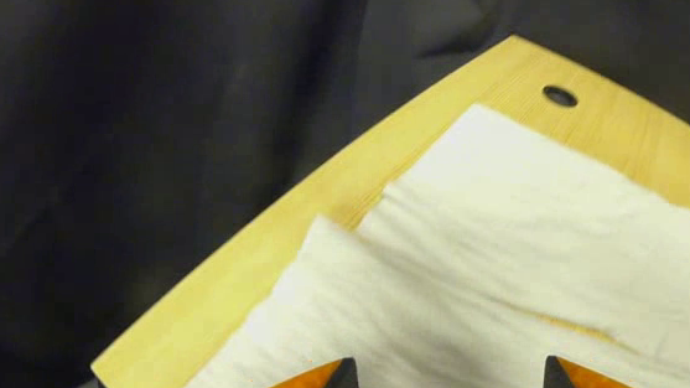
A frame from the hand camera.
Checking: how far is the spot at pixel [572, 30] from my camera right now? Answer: around 20.8 inches
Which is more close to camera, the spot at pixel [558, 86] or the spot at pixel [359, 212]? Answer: the spot at pixel [359, 212]
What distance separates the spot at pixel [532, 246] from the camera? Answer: around 13.2 inches
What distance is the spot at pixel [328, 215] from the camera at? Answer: around 14.0 inches
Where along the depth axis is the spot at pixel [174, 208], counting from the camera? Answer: around 30.3 inches
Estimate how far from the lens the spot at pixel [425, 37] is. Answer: around 23.2 inches
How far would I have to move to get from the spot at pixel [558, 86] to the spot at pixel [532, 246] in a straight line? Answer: around 13.5 inches
